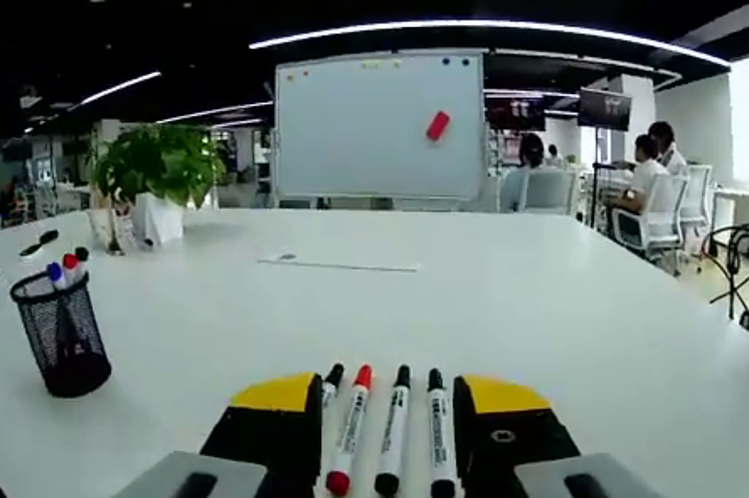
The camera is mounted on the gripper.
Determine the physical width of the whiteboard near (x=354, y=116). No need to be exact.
0.6 metres, roughly.

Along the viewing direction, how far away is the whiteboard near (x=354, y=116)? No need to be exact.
1.4 metres, roughly.

